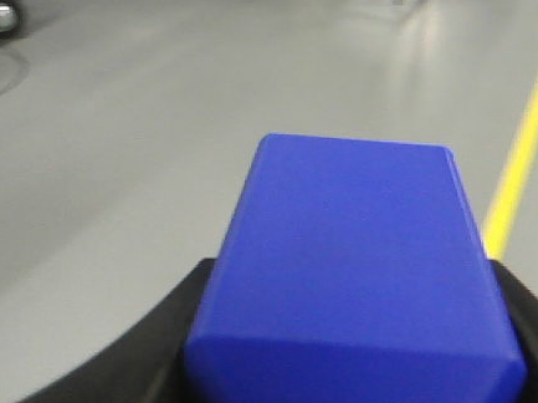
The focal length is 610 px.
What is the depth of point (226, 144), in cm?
194.4
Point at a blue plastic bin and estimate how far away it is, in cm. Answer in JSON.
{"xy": [354, 281], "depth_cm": 9.3}
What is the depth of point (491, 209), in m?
1.738
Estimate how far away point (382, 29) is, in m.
2.797
